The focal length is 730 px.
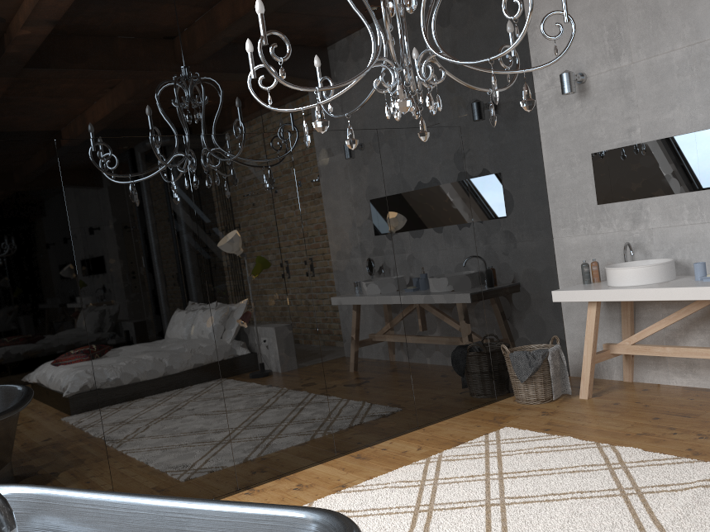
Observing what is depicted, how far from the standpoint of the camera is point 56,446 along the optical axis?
11.7 feet

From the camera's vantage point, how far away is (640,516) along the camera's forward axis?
3.00 meters

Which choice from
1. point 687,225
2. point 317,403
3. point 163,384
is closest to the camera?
point 163,384

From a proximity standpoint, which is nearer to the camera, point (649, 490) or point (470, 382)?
point (649, 490)

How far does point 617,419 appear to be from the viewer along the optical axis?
4.42 metres

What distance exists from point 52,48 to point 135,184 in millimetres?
752

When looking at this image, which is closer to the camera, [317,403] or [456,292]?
[317,403]

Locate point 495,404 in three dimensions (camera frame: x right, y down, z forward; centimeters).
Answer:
(101, 99, 521)

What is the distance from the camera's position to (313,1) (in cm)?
454

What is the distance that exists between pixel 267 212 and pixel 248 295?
496 mm

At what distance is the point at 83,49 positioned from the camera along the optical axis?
147 inches

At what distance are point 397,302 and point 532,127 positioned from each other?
190cm

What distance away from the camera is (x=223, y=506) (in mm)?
2288

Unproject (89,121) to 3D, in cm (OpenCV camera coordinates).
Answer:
(-133, -73, 374)

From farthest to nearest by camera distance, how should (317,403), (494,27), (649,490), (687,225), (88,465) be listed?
(494,27)
(687,225)
(317,403)
(88,465)
(649,490)

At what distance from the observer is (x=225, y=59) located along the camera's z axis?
4186 mm

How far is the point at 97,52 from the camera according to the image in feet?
12.4

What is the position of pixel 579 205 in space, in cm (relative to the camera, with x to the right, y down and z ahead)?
(169, -46, 546)

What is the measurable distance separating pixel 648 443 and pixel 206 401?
7.92ft

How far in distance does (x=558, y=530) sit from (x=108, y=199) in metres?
2.65

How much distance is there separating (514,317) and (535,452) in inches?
61.8

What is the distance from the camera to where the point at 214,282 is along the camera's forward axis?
4.08 metres

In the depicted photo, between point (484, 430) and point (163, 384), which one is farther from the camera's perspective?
point (484, 430)
